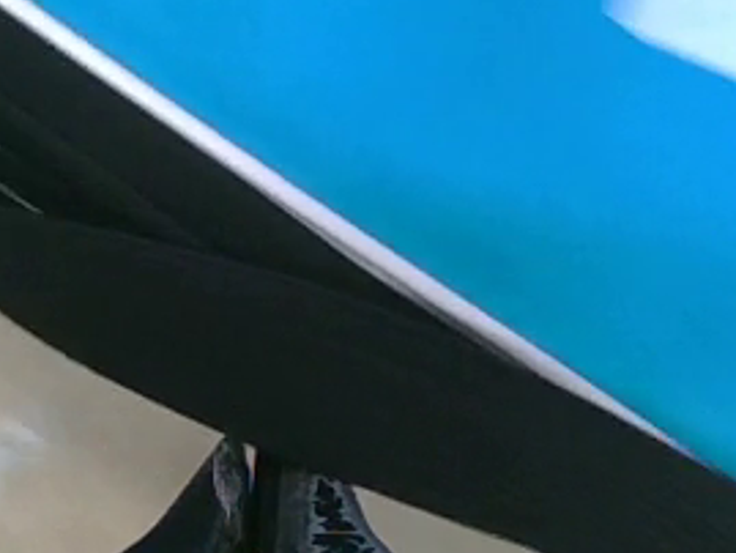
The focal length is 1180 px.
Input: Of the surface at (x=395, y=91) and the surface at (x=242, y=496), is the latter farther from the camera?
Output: No
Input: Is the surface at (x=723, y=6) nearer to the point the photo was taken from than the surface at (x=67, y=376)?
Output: Yes
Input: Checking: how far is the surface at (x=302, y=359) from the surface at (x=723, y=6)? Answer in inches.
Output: 2.8 inches
